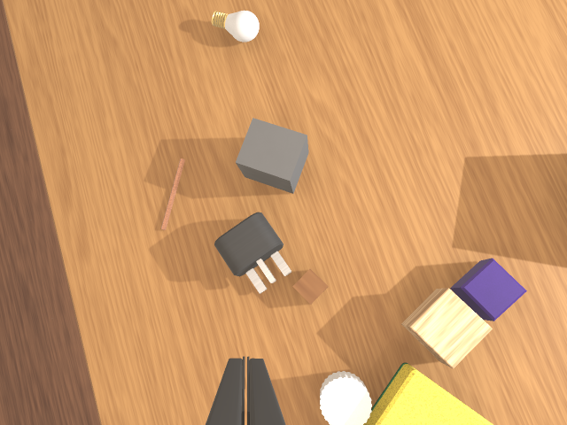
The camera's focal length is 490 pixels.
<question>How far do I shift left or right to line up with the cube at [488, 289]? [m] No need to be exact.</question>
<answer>0.15 metres right.</answer>
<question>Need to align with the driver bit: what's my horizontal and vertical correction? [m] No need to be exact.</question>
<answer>0.06 metres left / 0.02 metres up.</answer>
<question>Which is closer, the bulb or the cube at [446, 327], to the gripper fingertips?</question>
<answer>The cube.</answer>
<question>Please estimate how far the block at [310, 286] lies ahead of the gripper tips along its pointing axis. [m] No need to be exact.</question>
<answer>0.15 metres.</answer>
